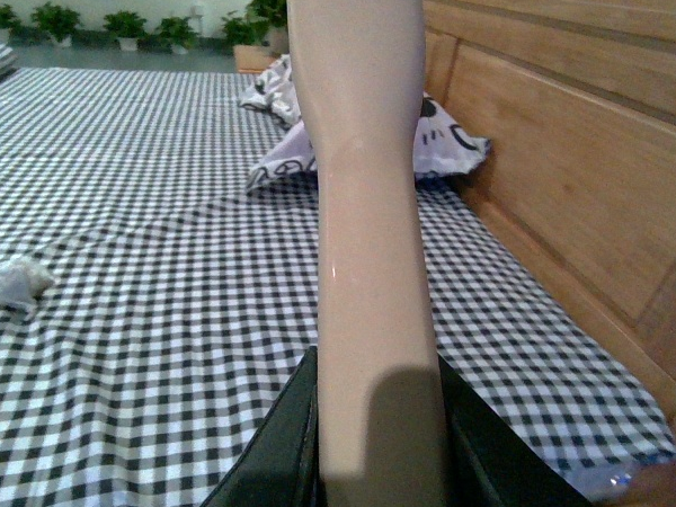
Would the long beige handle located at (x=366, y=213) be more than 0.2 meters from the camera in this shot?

no

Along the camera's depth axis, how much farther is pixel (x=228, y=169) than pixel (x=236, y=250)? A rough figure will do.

~0.23 meters

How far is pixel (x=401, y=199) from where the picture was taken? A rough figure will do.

~0.10 meters

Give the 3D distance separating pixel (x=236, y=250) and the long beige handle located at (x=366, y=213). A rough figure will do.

~0.55 meters

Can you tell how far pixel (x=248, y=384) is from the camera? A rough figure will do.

~0.43 meters

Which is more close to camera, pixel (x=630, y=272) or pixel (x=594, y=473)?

pixel (x=594, y=473)

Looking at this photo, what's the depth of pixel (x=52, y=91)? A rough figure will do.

~1.16 meters

